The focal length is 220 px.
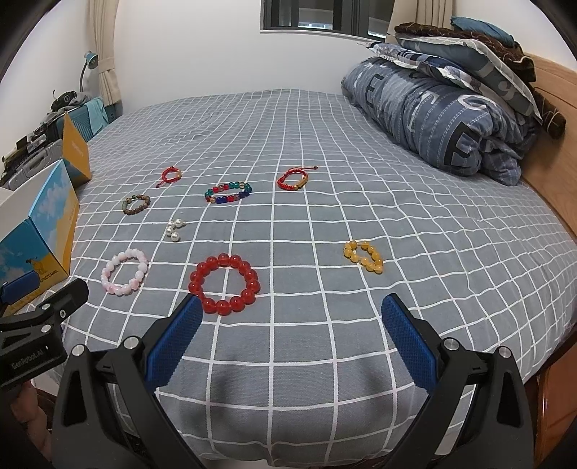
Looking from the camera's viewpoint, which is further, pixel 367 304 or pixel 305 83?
pixel 305 83

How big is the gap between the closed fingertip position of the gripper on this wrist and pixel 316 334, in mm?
69

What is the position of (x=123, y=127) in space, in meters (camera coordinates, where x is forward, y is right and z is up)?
(0.814, -0.911, 0.569)

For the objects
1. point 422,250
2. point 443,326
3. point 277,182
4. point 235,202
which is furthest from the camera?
point 277,182

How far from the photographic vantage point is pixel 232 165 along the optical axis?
43.2cm

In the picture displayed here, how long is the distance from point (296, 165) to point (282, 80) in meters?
0.912

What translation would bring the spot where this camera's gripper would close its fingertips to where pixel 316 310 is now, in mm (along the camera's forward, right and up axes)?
(66, 19, -33)

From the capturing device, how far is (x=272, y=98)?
95.4 centimetres

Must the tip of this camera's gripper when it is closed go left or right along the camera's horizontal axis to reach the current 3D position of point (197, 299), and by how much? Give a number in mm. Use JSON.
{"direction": "left", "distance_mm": 50}

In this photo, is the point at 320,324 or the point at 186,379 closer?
the point at 186,379

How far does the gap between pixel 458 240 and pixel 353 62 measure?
1.171 meters

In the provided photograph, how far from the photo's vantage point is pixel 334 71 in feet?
3.194

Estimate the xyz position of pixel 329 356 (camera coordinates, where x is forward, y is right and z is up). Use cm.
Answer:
(15.9, 2.8, -9.8)

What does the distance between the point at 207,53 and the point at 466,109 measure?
1252mm

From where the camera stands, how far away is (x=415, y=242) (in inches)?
10.45

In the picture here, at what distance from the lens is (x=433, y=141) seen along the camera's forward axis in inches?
17.91

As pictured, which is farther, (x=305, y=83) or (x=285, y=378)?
(x=305, y=83)

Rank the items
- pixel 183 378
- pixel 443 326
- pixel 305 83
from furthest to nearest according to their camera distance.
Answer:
pixel 305 83, pixel 443 326, pixel 183 378

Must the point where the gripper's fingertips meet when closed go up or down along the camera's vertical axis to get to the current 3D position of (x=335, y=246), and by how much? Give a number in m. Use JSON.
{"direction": "up", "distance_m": 0.022}

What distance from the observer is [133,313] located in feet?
0.559

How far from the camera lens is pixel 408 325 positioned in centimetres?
8.0

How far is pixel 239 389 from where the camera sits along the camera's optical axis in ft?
0.440

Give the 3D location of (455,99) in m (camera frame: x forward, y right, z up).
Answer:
(0.363, 0.399, 0.337)

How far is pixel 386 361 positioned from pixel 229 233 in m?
0.226

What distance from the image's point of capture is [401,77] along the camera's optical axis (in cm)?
56.0

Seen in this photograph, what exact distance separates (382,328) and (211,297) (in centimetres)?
16.5

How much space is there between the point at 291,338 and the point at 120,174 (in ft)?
1.869
